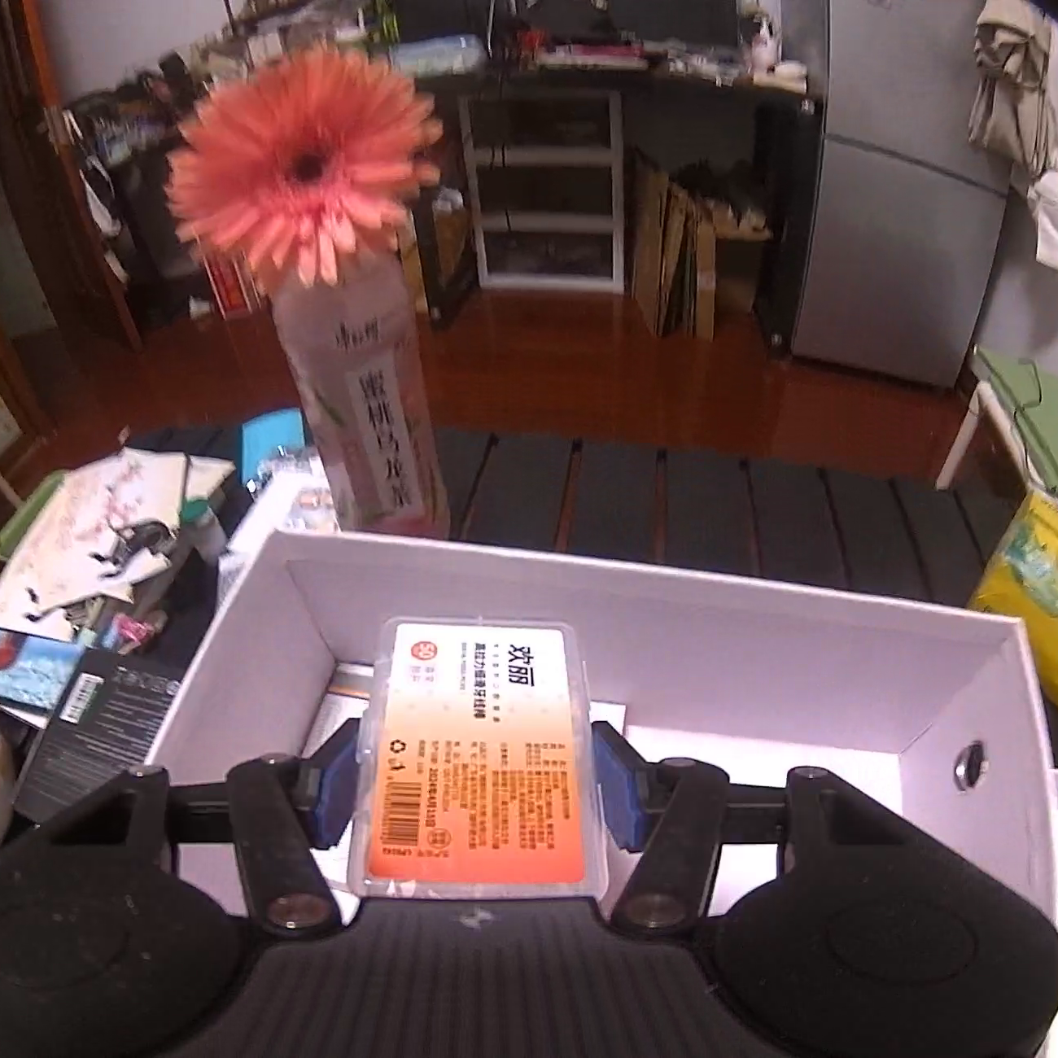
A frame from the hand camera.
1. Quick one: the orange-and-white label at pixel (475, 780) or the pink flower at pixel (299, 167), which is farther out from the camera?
The pink flower
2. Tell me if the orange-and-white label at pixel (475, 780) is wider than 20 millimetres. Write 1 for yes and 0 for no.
1
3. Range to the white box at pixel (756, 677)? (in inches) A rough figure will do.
9 inches
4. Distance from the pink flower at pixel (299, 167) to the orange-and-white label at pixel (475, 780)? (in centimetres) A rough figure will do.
22 centimetres
